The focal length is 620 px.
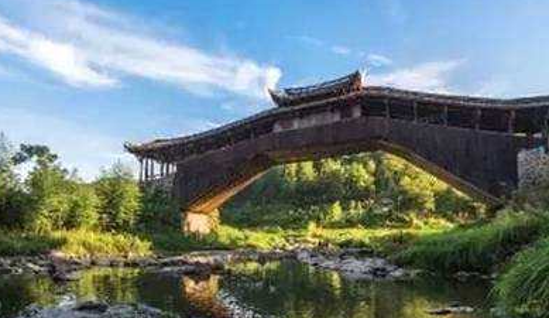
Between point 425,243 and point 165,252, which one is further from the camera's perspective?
point 165,252

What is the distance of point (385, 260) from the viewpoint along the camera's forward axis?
3075cm

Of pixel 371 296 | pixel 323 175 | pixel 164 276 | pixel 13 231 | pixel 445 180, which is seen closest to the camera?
pixel 371 296

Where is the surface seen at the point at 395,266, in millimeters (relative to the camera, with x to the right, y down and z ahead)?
(5459, 4855, 28120)

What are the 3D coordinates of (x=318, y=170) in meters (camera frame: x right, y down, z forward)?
(5.04, 1.35, 72.43)

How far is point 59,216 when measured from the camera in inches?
1342

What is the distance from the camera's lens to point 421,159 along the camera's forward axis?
114 feet

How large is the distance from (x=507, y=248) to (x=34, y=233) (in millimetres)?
22034

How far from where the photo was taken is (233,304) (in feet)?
54.2

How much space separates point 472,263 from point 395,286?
14.0ft

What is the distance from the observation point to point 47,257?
27.7 meters

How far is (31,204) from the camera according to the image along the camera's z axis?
31798 millimetres

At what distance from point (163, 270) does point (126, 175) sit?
54.0 ft

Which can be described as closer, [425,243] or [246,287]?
[246,287]

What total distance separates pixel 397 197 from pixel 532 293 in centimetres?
5545

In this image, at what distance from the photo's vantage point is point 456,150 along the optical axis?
33281 millimetres

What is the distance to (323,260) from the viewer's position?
33633 millimetres

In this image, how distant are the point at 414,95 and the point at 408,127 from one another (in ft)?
5.91

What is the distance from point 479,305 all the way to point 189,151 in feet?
109

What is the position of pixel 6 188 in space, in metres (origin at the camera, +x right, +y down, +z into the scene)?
(-14.03, 1.53, 31.35)

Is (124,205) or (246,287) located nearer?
(246,287)

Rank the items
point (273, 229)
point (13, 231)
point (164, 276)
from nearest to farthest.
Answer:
point (164, 276)
point (13, 231)
point (273, 229)

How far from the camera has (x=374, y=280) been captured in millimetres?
23347
